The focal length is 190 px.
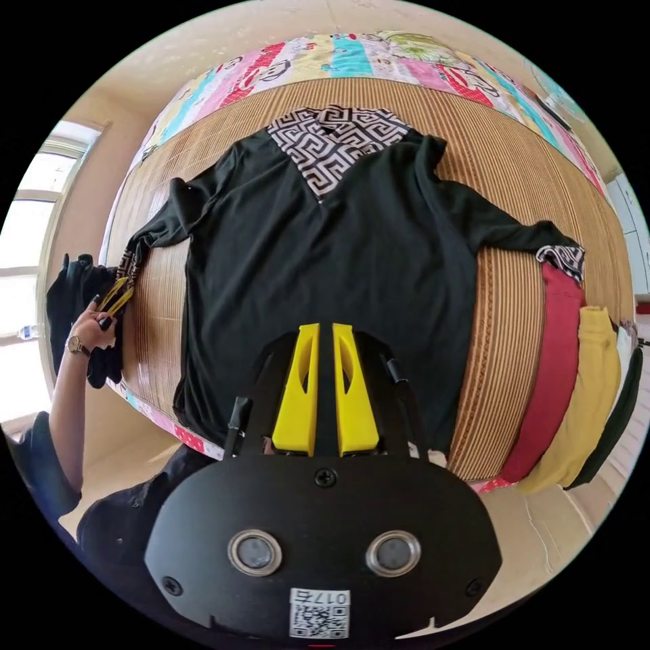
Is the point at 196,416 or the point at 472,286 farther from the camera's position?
the point at 196,416

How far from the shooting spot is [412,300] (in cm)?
27.1

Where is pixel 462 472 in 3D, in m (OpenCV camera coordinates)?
(0.295, 0.301, 0.260)

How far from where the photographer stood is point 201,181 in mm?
300

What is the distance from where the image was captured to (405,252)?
0.27 meters

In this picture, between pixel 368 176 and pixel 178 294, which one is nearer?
pixel 368 176

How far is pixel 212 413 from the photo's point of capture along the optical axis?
0.34 metres

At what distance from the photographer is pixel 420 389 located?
0.910ft

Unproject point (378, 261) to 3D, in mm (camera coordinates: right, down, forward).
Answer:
(87, -106, 274)

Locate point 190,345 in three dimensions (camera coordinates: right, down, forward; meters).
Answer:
(-0.278, 0.034, 0.337)

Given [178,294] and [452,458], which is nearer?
[452,458]

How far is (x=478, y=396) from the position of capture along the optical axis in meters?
0.26

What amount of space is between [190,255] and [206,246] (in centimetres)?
3.9

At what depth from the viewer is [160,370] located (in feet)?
1.32

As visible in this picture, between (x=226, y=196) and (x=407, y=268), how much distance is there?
37.2cm

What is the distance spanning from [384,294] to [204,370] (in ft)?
1.21

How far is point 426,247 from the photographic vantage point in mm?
260

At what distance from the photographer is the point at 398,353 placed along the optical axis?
0.28 metres

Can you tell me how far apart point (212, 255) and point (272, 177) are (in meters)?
0.19

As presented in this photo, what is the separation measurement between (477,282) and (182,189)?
0.64 metres

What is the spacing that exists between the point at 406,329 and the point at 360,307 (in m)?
0.08
